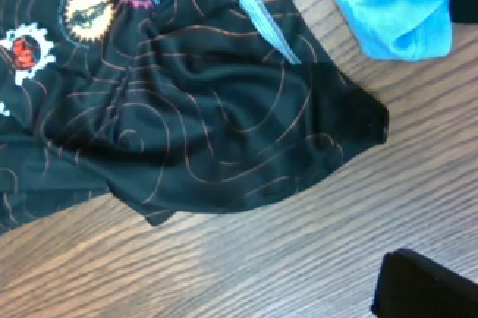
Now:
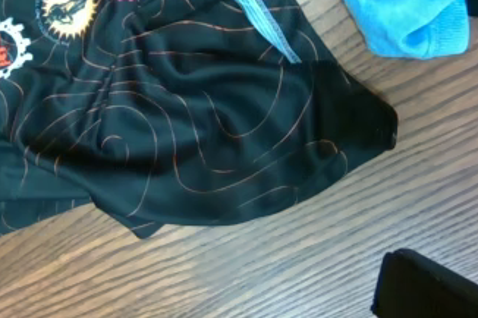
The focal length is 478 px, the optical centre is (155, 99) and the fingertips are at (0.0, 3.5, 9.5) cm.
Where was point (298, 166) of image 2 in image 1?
[298, 158]
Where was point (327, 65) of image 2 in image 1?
[325, 66]
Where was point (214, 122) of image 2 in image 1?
[222, 118]
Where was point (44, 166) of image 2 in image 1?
[67, 158]
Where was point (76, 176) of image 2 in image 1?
[96, 167]
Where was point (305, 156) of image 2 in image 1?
[305, 149]
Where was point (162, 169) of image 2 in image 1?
[174, 161]
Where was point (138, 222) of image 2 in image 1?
[152, 209]
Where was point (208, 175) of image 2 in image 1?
[217, 166]
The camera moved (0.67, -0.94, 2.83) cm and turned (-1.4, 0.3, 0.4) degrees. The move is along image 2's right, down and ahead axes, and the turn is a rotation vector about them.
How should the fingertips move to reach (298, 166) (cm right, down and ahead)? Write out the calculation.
Match in image 1: (298, 158)
Lens distortion: small
Corrected for the turn = (298, 158) rotated by (1.4, -0.3, -0.4) degrees = (295, 145)
Parallax in y = 145 − 166 = -21 px
Pixels from centre = 145 − 99 = 46 px
Depth = (focal length × move down − pixels from centre × move ahead) ÷ parallax = (478 × (-0.94) − 46 × 2.83) ÷ (-21) = (-449.32 − 130.18) ÷ (-21) = -579.5 ÷ (-21) = 27.6 cm
Right of the camera = (x − centre x) × depth ÷ focal length = (298 − 155) × 27.6 ÷ 478 = 8.3 cm
Down from the camera = (y − centre y) × depth ÷ focal length = (166 − 99) × 27.6 ÷ 478 = 3.9 cm
From the fingertips = (right, down, depth) − fingertips = (8.3, 3.9, 27.6) − (0.0, 3.5, 9.5) = (8.3, 0.4, 18.1) cm
Between the fingers? no
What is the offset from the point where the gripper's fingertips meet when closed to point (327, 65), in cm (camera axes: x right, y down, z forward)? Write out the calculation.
Match in image 1: (325, 66)
Lens distortion: small
Corrected for the turn = (325, 66) rotated by (1.4, -0.3, -0.4) degrees = (322, 53)
Parallax in y = 53 − 65 = -12 px
Pixels from centre = 53 − 99 = -46 px
Depth = (focal length × move down − pixels from centre × move ahead) ÷ parallax = (478 × (-0.94) − (-46) × 2.83) ÷ (-12) = (-449.32 − (-130.18)) ÷ (-12) = -319.14 ÷ (-12) = 26.6 cm
Right of the camera = (x − centre x) × depth ÷ focal length = (327 − 155) × 26.6 ÷ 478 = 9.6 cm
Down from the camera = (y − centre y) × depth ÷ focal length = (65 − 99) × 26.6 ÷ 478 = -1.9 cm
From the fingertips = (right, down, depth) − fingertips = (9.6, -1.9, 26.6) − (0.0, 3.5, 9.5) = (9.6, -5.4, 17.1) cm
Between the fingers? no
